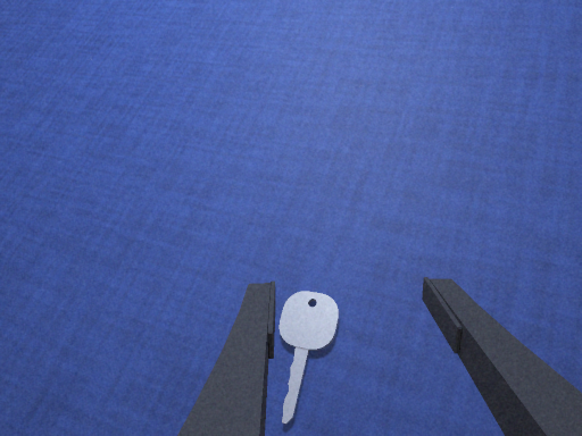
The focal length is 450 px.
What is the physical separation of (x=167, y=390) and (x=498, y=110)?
214 mm

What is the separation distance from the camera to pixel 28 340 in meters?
0.233

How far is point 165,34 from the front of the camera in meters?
0.344

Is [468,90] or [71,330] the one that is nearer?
[71,330]

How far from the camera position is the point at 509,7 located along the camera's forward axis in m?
0.275

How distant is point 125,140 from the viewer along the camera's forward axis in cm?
29.4

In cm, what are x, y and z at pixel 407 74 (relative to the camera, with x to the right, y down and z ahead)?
(6.8, -8.4, 26.7)

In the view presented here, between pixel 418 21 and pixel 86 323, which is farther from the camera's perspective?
pixel 418 21

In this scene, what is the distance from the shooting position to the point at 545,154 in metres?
0.219

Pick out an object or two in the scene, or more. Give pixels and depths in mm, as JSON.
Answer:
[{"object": "key", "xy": [305, 336], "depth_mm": 198}]

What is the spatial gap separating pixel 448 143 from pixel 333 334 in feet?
0.380

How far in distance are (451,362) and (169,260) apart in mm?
144

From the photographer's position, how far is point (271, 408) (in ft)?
0.620

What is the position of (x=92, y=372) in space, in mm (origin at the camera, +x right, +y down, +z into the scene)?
(-94, 73, 215)

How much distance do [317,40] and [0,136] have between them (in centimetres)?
23.5

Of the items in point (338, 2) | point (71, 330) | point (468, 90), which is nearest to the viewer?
point (71, 330)

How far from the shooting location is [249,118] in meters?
0.278

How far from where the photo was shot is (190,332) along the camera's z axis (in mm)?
215
